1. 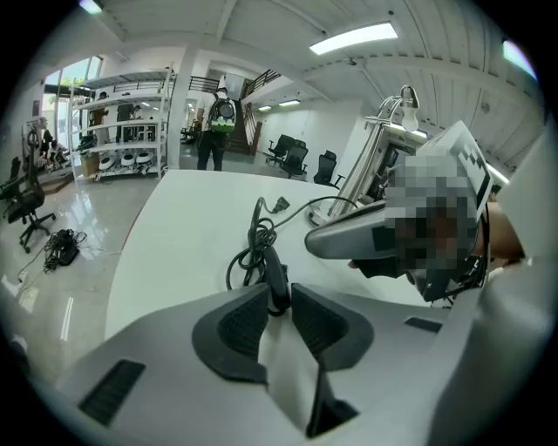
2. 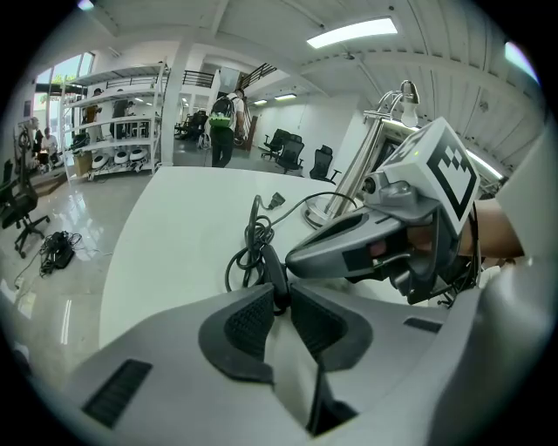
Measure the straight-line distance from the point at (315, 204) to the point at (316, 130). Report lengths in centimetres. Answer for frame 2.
404 centimetres

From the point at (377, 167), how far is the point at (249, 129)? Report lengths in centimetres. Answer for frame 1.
508 centimetres

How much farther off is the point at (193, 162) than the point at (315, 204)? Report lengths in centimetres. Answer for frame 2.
212 centimetres

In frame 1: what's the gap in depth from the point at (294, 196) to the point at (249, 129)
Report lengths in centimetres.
404 centimetres

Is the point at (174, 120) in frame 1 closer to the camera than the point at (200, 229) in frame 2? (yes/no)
no

